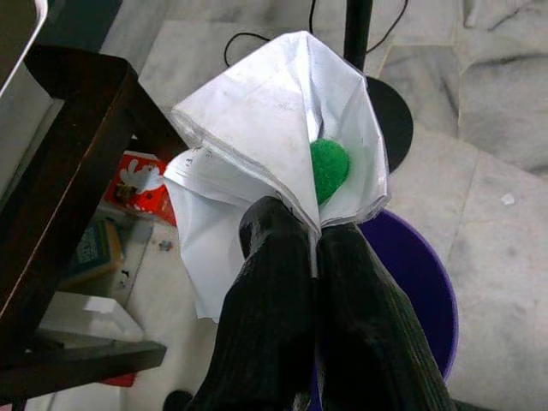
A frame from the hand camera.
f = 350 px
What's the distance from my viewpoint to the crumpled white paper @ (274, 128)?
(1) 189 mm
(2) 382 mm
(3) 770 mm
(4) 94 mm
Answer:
(4) 94 mm
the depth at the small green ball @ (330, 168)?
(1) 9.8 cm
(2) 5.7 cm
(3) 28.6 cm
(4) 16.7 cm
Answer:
(1) 9.8 cm
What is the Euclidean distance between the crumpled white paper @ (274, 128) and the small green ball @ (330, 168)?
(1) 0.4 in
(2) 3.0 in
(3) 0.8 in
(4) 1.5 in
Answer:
(3) 0.8 in
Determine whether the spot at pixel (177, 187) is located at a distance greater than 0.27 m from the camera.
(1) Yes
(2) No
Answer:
(2) No
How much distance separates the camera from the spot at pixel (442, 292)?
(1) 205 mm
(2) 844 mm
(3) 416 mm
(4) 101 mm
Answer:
(3) 416 mm
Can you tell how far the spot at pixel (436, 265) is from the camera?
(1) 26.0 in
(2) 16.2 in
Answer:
(2) 16.2 in
